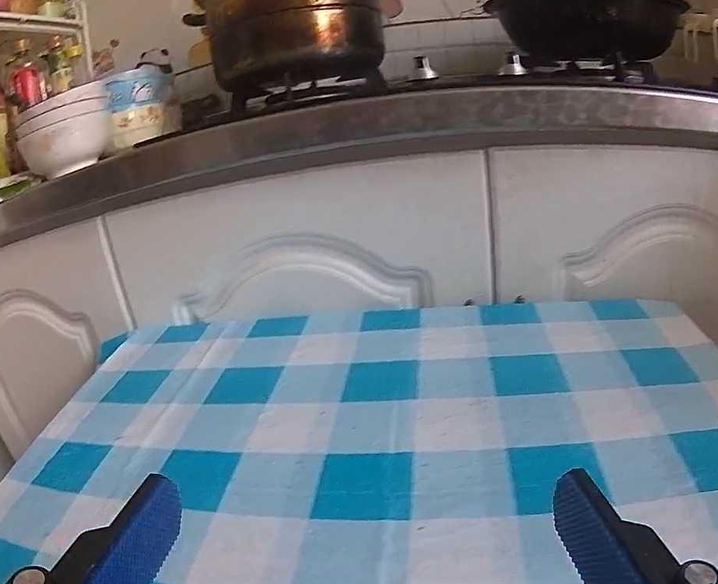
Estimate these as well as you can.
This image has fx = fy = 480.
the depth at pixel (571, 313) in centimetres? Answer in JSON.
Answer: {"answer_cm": 42.8}
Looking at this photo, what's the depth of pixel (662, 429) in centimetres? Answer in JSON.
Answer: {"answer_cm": 26.2}
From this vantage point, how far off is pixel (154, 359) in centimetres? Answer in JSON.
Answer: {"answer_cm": 44.8}
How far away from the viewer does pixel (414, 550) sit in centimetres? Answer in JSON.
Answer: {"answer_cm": 21.3}
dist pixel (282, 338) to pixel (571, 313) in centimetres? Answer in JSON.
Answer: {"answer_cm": 28.0}
